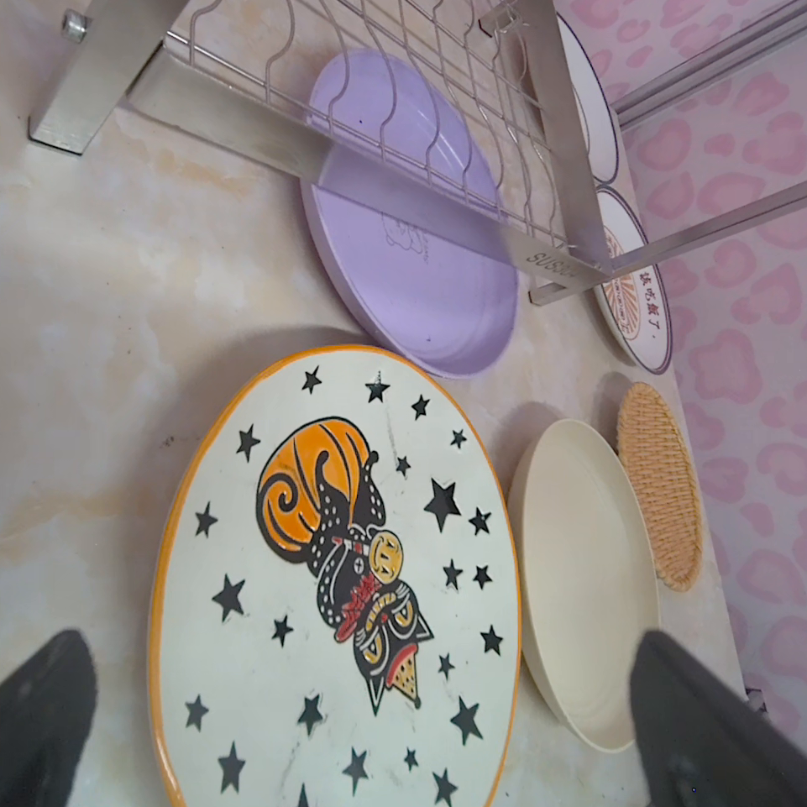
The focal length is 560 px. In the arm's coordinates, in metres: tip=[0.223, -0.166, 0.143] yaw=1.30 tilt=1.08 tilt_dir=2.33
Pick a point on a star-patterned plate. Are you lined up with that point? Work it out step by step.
Star-patterned plate: at (335, 627)
Where the gripper would land if it went straight down: (60, 635)
Error right in the image ≈ 0.110 m
Error up in the image ≈ -0.003 m
Image right, in the arm's axes = (cos(yaw), sin(yaw)) = (cos(1.30), sin(1.30)) = (0.267, 0.964)
Image up, in the arm's axes = (-sin(yaw), cos(yaw)) = (-0.964, 0.267)
Move = error right * image right + error up * image up = 0.110 * (0.267, 0.964) + (-0.003) * (-0.964, 0.267) = (0.032, 0.105) m
Target = tip + move = (0.223, -0.166) + (0.032, 0.105) = (0.255, -0.061) m
Length of the move = sqrt(0.032^2 + 0.105^2) = 0.110 m
Lined up (within 0.02 m)? 0.110 >= 0.02, so no
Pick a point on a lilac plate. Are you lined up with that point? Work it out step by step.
Lilac plate: at (424, 291)
Where the gripper would land if it went straight down: (60, 635)
Error right in the image ≈ 0.186 m
Error up in the image ≈ 0.177 m
Image right, in the arm's axes = (cos(yaw), sin(yaw)) = (cos(1.30), sin(1.30)) = (0.267, 0.964)
Image up, in the arm's axes = (-sin(yaw), cos(yaw)) = (-0.964, 0.267)
Move = error right * image right + error up * image up = 0.186 * (0.267, 0.964) + 0.177 * (-0.964, 0.267) = (-0.121, 0.227) m
Target = tip + move = (0.223, -0.166) + (-0.121, 0.227) = (0.102, 0.061) m
Length of the move = sqrt((-0.121)^2 + 0.227^2) = 0.257 m
Lined up (within 0.02 m)? 0.257 >= 0.02, so no
